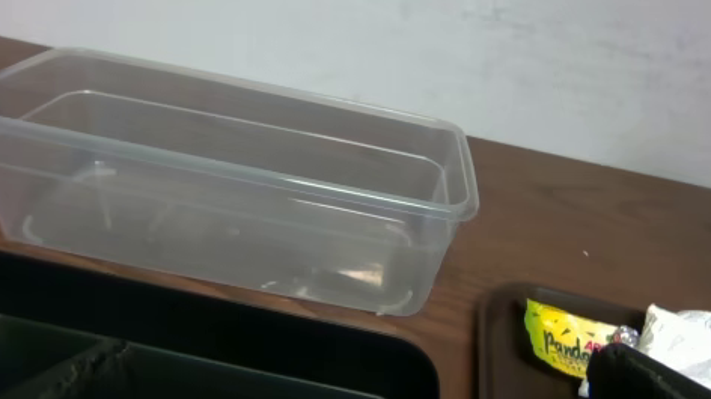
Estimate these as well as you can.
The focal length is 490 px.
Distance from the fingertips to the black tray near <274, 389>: 19.3 centimeters.
